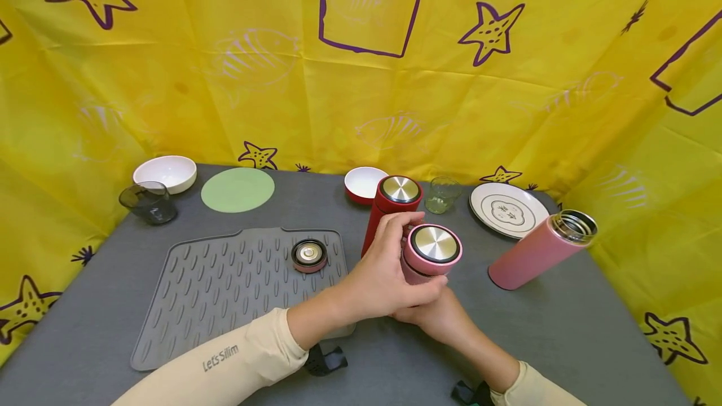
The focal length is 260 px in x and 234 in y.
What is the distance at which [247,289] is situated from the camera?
453 mm

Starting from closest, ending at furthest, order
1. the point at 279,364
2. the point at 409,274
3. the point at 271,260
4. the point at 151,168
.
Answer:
the point at 279,364 → the point at 409,274 → the point at 271,260 → the point at 151,168

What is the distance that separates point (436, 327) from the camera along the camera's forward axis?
1.179 feet

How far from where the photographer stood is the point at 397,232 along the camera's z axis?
11.84 inches

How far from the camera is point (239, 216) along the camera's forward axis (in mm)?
561

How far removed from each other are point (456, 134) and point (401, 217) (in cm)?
40.1

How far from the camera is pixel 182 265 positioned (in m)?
0.470

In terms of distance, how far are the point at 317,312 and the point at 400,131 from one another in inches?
18.01

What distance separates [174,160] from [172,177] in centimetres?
4.5

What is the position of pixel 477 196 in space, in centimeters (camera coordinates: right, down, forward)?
(28.9, -1.7, 67.4)

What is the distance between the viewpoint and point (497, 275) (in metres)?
0.523

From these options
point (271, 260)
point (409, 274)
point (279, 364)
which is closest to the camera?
point (279, 364)

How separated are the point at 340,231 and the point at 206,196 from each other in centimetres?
31.3

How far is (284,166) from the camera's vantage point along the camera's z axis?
2.216ft

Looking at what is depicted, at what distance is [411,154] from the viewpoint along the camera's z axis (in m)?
0.658

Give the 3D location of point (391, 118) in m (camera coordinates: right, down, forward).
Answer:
(0.055, -0.195, 0.553)

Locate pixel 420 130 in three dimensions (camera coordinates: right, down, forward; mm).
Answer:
(127, -182, 602)

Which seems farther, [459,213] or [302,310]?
[459,213]

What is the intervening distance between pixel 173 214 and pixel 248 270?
218mm

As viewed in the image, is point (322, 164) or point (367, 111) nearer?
point (367, 111)

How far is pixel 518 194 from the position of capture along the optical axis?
648 mm

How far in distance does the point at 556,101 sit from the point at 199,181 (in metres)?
0.789
